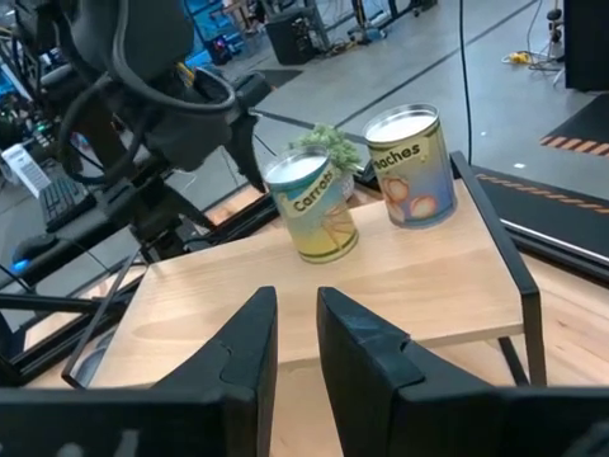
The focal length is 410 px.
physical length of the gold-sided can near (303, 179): 116 millimetres.
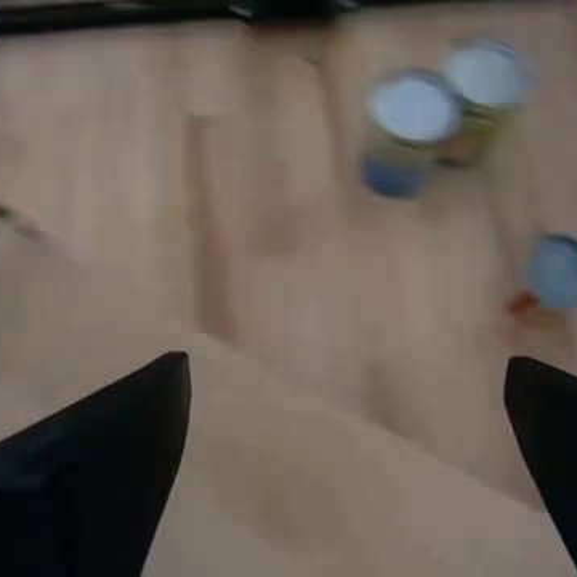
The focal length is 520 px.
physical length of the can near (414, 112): 107 millimetres.
